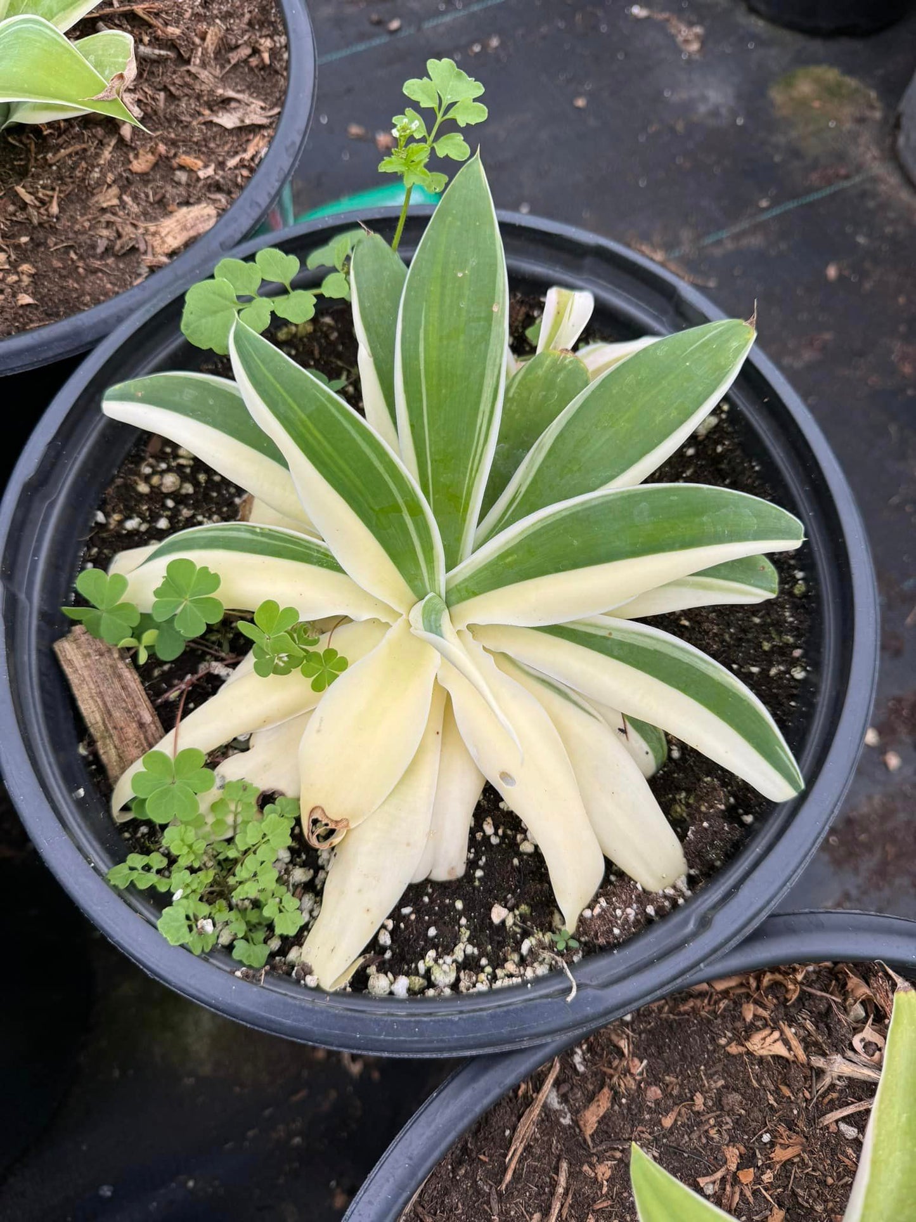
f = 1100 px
camera range to the agave rosette near (470, 579) (cm): 34
depth excess of the point at (186, 23) over the thick succulent leaf near (453, 354) (cm): 15
3D dist the oxalis leaf near (172, 785) to the agave rosette near (470, 579) (cm): 11
camera depth of the oxalis leaf near (172, 785) (cm): 33
the point at (736, 819) depth from viewpoint (cm): 38
the point at (97, 893) distance from lens (cm): 35
the point at (91, 875) camera depth (cm): 35
